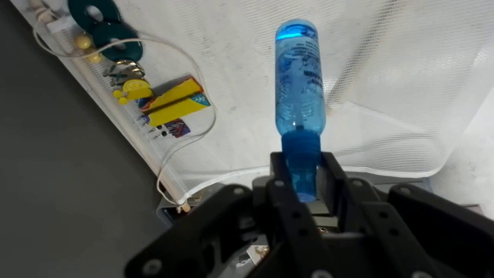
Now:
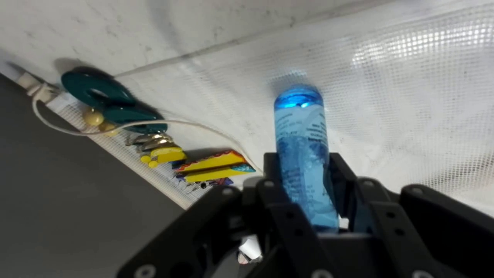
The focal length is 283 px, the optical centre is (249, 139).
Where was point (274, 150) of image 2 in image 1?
[224, 69]
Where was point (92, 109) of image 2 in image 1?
[84, 32]
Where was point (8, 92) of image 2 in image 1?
[10, 21]
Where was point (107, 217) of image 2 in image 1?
[67, 161]
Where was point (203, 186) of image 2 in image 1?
[163, 133]
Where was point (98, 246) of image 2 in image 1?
[53, 183]
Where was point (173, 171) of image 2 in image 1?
[139, 111]
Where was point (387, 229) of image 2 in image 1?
on the gripper
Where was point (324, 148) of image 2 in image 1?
moved
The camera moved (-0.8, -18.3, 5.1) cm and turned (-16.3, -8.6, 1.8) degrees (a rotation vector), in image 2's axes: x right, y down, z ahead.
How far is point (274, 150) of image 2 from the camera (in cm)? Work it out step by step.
Match in image 1: (224, 69)
Lens distortion: small
With the camera's turn undone = (224, 69) rotated by (16.3, 8.6, -1.8) degrees = (263, -25)
Parallax in y = -25 - 150 = -175 px
Pixels from centre = -25 - 139 = -164 px
Depth = (focal length * move down - pixels from centre * move ahead) / parallax = (283 * (-18.3) - (-164) * 5.1) / (-175) = (-5178.9 - (-836.4)) / (-175) = -4342.5 / (-175) = 24.8 cm
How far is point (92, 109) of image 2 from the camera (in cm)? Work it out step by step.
Match in image 1: (84, 32)
Lens distortion: small
With the camera's turn undone = (84, 32) rotated by (16.3, 8.6, -1.8) degrees = (112, -55)
Parallax in y = -55 - 109 = -164 px
Pixels from centre = -55 - 139 = -194 px
Depth = (focal length * move down - pixels from centre * move ahead) / parallax = (283 * (-18.3) - (-194) * 5.1) / (-164) = (-5178.9 - (-989.4)) / (-164) = -4189.5 / (-164) = 25.5 cm
